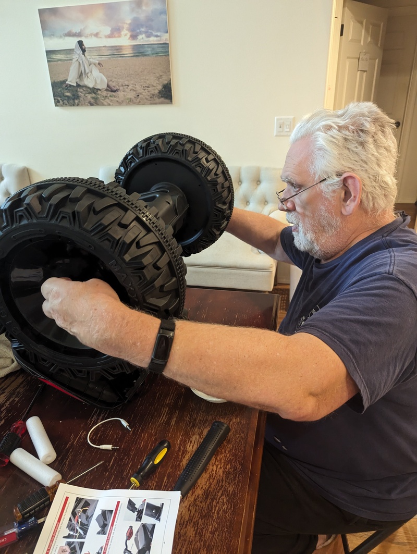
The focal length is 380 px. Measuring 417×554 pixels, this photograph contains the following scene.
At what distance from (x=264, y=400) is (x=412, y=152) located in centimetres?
519

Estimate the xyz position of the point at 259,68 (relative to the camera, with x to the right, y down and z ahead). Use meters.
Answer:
(0.36, -1.46, 2.64)

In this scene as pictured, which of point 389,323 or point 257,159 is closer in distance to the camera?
point 389,323

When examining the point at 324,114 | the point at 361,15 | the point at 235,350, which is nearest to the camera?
the point at 235,350

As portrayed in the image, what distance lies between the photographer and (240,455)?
0.72m

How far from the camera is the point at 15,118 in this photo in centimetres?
320

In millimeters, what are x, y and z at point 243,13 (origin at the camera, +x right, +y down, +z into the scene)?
(232, -1769, 2525)

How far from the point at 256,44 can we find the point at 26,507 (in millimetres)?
2857

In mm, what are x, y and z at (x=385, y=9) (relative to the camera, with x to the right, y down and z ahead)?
(1618, -2445, 3443)

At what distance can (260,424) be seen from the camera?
0.83 metres

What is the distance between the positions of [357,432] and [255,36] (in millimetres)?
2644

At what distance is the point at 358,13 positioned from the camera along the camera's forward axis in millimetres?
3064

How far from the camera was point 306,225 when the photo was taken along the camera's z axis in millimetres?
976

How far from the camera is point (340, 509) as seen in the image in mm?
883

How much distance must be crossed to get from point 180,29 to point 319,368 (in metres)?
2.81

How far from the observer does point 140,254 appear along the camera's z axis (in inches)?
24.0

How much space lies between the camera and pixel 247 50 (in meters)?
2.61

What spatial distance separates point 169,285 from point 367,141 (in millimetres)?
557

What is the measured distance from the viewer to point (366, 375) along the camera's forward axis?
1.99 ft

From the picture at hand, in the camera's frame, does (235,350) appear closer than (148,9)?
Yes

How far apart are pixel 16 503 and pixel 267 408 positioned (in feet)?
1.51

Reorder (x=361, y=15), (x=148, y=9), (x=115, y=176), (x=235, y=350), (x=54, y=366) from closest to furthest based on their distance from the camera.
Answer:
1. (x=235, y=350)
2. (x=54, y=366)
3. (x=115, y=176)
4. (x=148, y=9)
5. (x=361, y=15)

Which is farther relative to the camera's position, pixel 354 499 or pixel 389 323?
pixel 354 499
